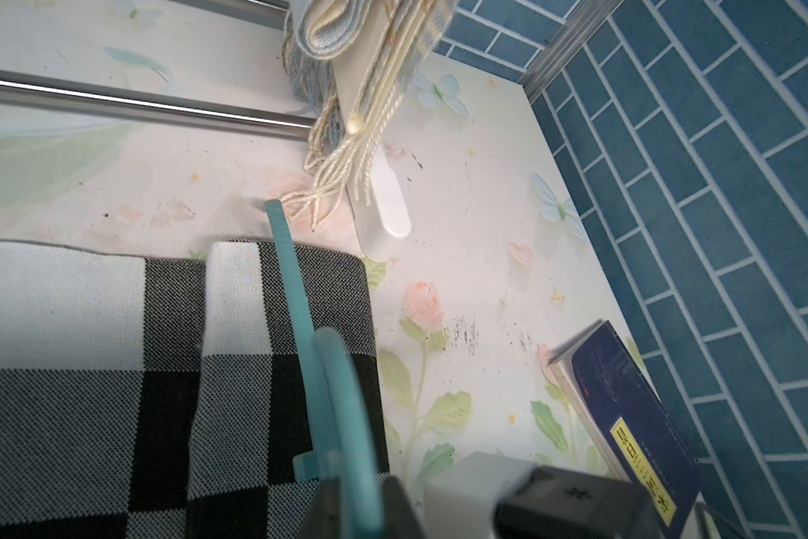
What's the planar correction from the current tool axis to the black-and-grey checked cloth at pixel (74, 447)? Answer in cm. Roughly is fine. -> In the gripper frame, pointing the fingers straight at the black-and-grey checked cloth at pixel (74, 447) calls for a shift of 15 cm left and 7 cm down.
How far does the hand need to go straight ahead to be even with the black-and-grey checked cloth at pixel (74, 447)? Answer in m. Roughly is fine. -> The along-axis distance from the fingertips to the black-and-grey checked cloth at pixel (74, 447) works out to 0.07 m.
